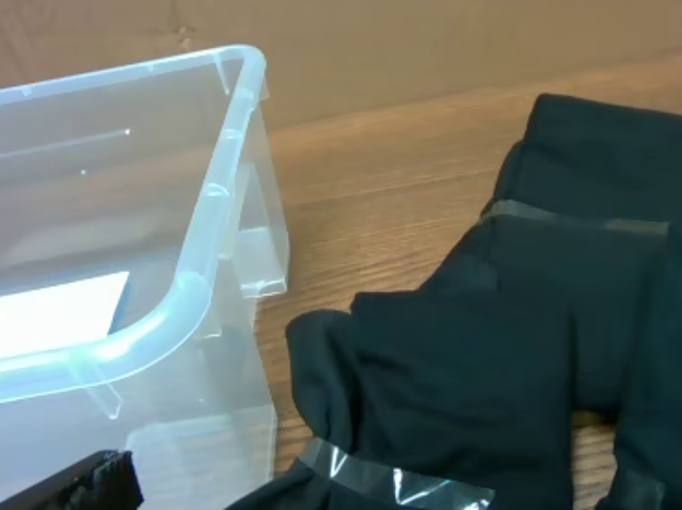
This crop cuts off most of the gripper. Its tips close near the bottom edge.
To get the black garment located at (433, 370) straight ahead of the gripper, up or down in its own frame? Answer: It's down.
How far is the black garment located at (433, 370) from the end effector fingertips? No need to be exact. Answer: 0.17 meters away.
